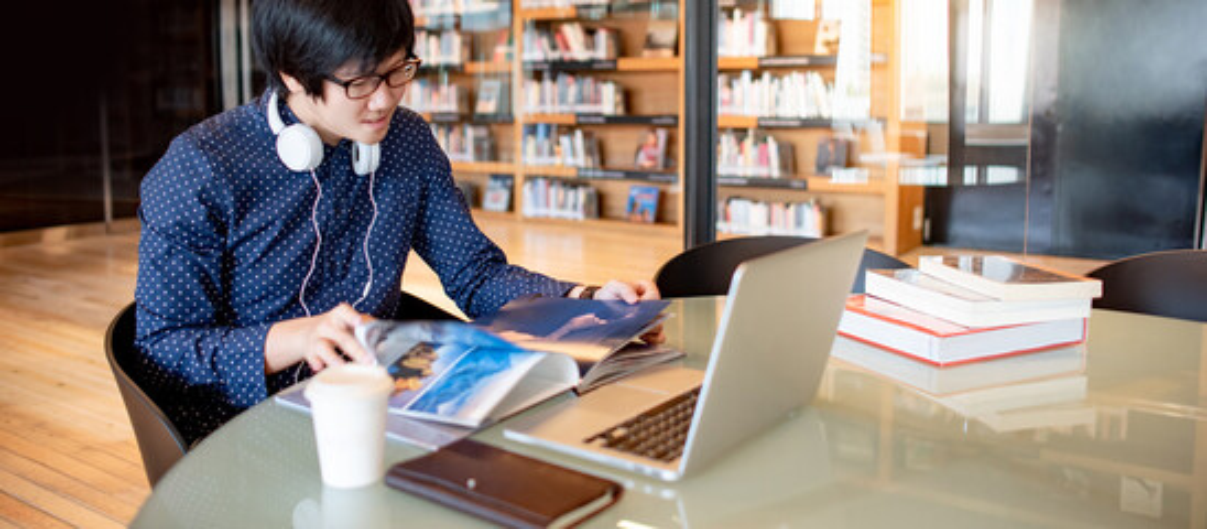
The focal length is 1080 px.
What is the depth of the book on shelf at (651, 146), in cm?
611.3
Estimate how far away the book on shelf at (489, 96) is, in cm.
650.0
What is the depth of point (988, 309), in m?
1.449
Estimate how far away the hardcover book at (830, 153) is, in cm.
447.7
